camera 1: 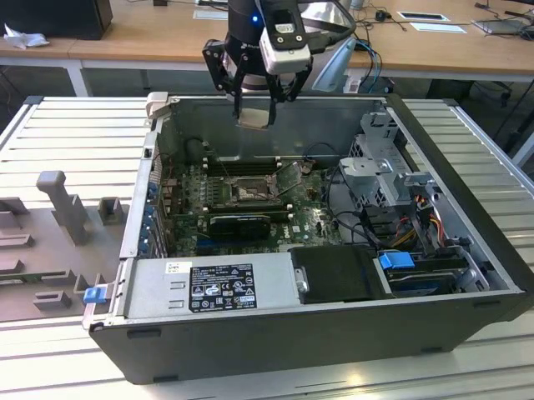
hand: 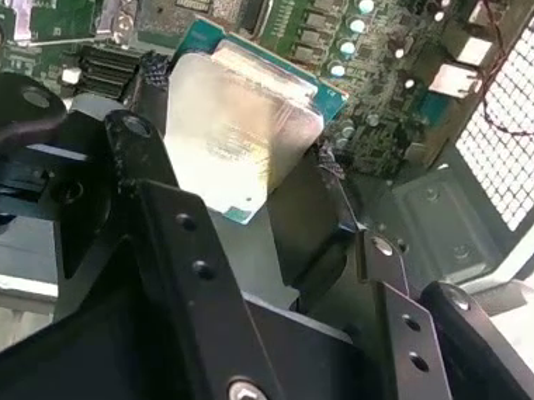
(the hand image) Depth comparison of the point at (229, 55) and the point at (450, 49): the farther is the point at (450, 49).
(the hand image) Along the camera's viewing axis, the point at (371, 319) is 10 centimeters out.
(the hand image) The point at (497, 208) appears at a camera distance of 29 centimeters.
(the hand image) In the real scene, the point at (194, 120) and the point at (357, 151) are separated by 25 centimeters, point to point.
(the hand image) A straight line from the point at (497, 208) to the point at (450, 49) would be 9 centimeters long.
